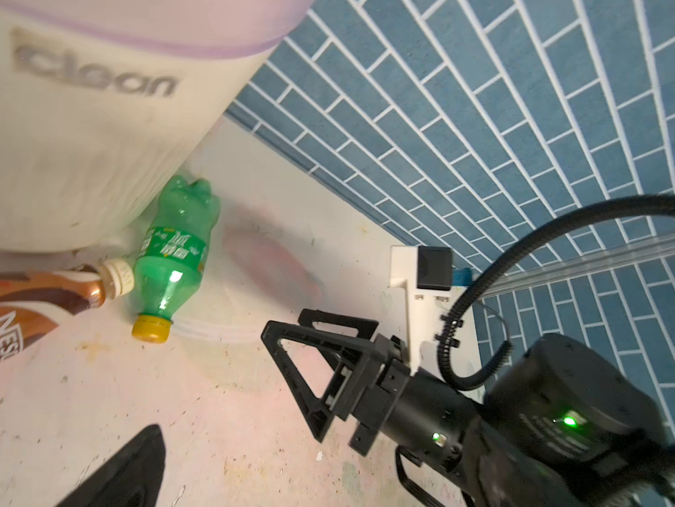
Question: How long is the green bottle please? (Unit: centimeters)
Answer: 16 centimetres

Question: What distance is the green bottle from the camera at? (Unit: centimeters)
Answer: 28 centimetres

